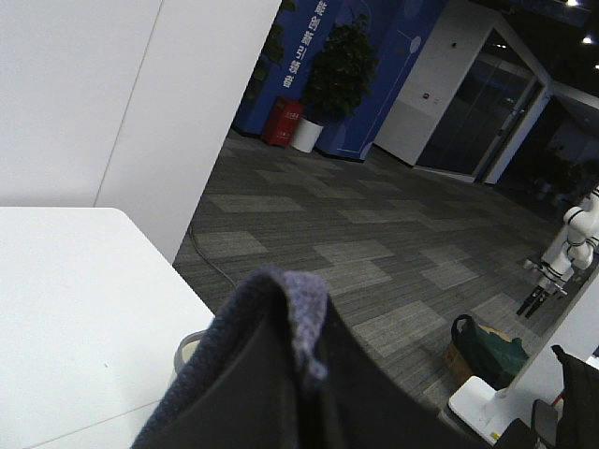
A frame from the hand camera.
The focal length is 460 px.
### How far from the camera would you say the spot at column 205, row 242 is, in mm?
I'd estimate 3006 millimeters.

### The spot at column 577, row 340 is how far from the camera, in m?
The camera is 1.684 meters from the spot at column 577, row 340.

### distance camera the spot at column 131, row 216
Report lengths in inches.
About 55.8 inches from the camera.

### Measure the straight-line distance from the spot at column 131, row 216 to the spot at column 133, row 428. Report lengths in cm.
Straight line: 82.0 centimeters.

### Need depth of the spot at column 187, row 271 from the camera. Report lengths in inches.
103.2 inches, roughly.

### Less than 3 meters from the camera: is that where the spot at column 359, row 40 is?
No.

